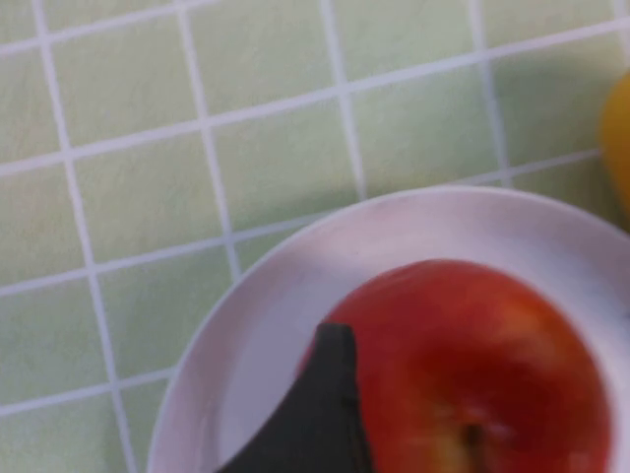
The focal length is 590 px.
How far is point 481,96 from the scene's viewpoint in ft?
0.663

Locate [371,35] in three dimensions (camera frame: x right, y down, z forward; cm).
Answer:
(2.1, -7.1, 20.4)

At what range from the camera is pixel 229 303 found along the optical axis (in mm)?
184

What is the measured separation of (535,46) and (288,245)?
107 millimetres

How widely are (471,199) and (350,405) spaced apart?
0.121 metres

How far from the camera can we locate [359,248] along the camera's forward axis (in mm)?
196

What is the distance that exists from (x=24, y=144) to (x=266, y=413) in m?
0.125

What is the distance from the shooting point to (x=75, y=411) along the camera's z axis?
0.206 m

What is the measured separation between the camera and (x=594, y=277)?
191 mm

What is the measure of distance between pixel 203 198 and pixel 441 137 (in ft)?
0.276

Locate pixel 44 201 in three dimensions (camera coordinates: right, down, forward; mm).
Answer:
(-93, -15, 208)

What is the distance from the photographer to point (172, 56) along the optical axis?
0.681ft

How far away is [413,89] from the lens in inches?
8.01

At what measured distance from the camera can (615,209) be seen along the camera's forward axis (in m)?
0.199

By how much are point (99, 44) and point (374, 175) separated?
106 mm

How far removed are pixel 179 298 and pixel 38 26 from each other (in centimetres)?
10.7

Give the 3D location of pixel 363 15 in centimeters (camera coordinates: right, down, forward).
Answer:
(1.8, -7.8, 20.5)

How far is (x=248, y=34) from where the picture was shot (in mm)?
206
